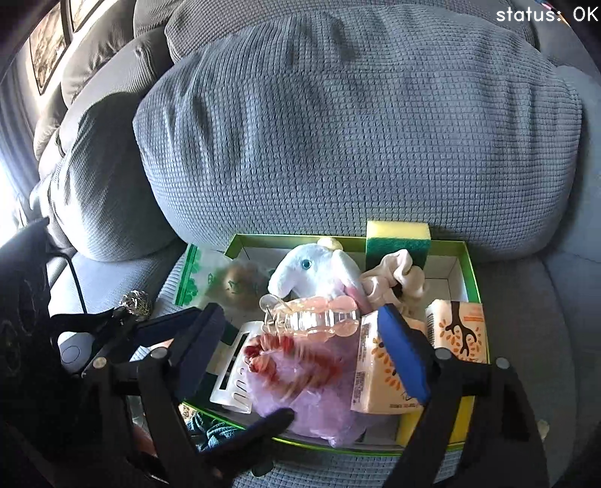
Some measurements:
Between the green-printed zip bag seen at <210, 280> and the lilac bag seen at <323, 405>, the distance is 16 cm.
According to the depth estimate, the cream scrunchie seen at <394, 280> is 19 cm from the camera.
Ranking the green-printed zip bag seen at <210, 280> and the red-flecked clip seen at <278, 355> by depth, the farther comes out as the green-printed zip bag.
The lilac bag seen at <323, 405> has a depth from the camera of 12 cm.
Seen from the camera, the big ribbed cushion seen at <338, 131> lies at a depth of 19 cm.
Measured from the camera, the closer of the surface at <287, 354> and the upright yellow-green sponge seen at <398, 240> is the surface at <287, 354>.
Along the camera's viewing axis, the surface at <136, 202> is 33 cm out.
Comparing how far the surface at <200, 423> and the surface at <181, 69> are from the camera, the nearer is the surface at <200, 423>.
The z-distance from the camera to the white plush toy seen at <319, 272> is 21 cm.
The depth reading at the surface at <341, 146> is 20 cm.
